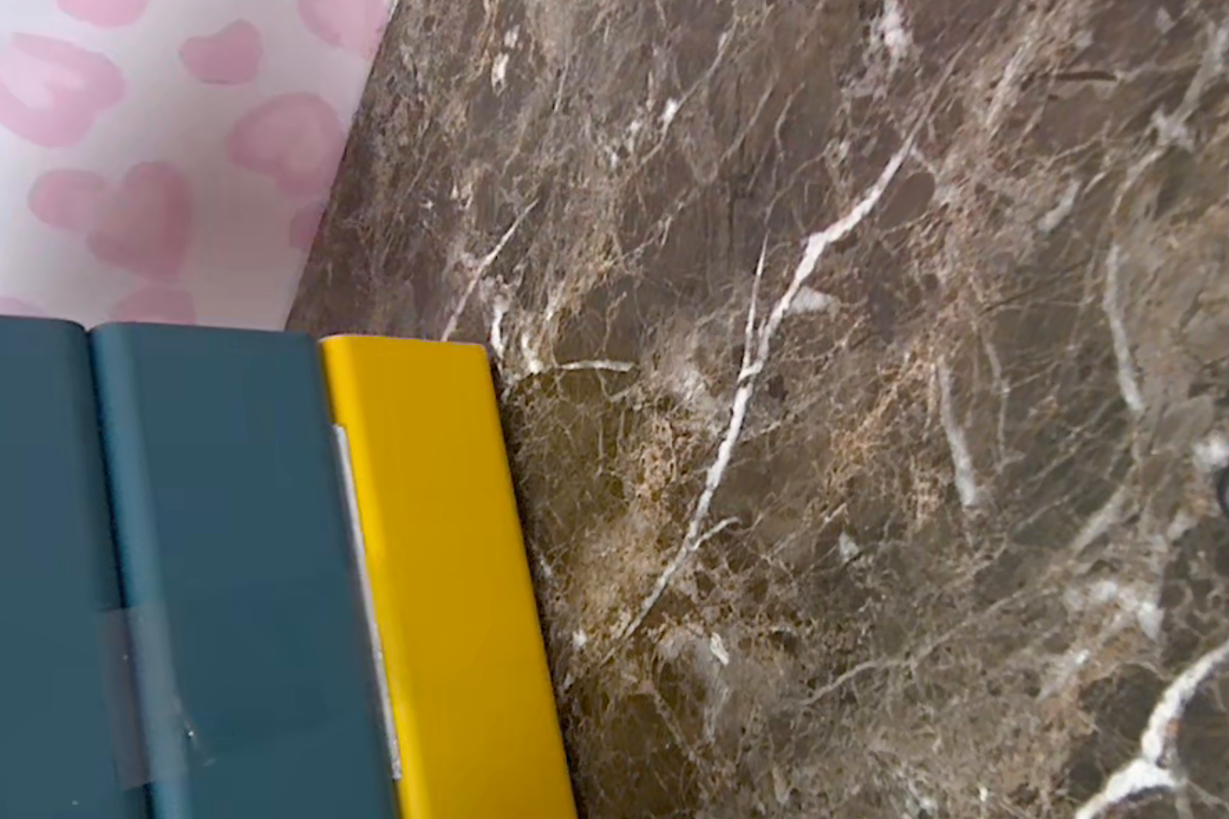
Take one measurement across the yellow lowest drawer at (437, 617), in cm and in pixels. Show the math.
Real size ≈ 6.4 cm
Edges: (376, 628), (535, 601)
Size in pixels = √((535 − 376)² + (628 − 601)²) = 161 px
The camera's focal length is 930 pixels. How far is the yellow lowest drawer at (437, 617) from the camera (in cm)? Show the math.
Distance from the camera = focal length × real size / size in pixels = 930 × 6.4 / 161 = 37.0 cm
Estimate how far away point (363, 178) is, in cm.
48.8
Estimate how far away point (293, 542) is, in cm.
32.4
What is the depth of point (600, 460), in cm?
37.4
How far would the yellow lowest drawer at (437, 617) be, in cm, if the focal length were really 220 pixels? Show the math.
Distance from the camera = focal length × real size / size in pixels = 220 × 6.4 / 161 = 8.7 cm
